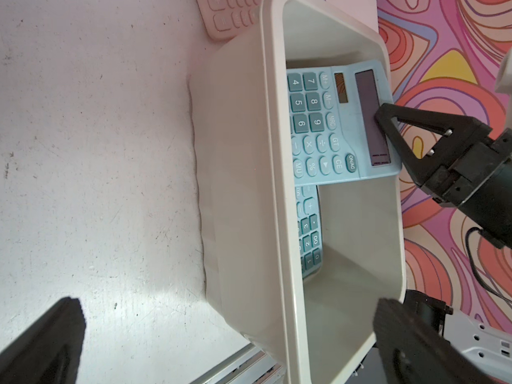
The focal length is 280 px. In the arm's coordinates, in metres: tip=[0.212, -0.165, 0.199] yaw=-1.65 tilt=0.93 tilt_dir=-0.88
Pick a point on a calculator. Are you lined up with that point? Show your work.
Calculator: at (322, 129)
Going straight down, the gripper lands at: (86, 245)
Gap right in the image ≈ 0.193 m
Gap up in the image ≈ 0.103 m
Image right, in the arm's axes = (cos(yaw), sin(yaw)) = (cos(-1.65), sin(-1.65)) = (-0.079, -0.997)
Image up, in the arm's axes = (-sin(yaw), cos(yaw)) = (0.997, -0.079)
Move = gap right × image right + gap up × image up = 0.193 × (-0.079, -0.997) + 0.103 × (0.997, -0.079) = (0.087, -0.201) m
New position = tip + move = (0.212, -0.165) + (0.087, -0.201) = (0.299, -0.366) m
Length of the move = √(0.087² + (-0.201)²) = 0.219 m
Lined up (within 0.02 m)? 0.219 ≥ 0.02, so no
